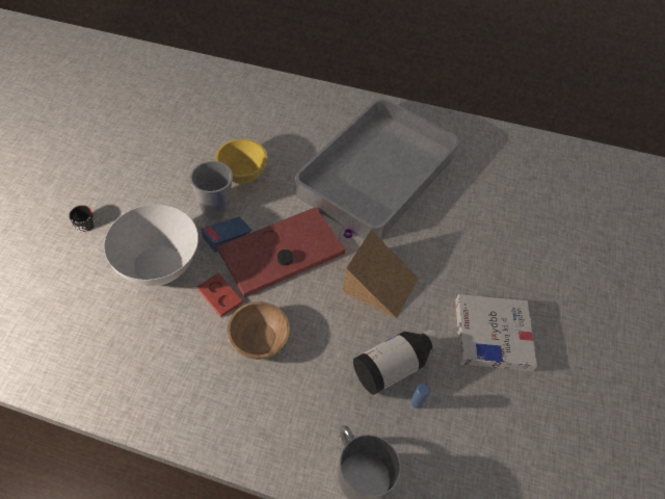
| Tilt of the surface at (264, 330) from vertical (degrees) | 89° |
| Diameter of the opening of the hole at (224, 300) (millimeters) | 23 mm |
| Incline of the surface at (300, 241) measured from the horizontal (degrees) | 0° |
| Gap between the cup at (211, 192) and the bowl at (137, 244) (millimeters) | 49 mm |
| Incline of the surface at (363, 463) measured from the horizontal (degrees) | 0° |
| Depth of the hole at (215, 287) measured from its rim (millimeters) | 6 mm |
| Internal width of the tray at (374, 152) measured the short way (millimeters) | 188 mm |
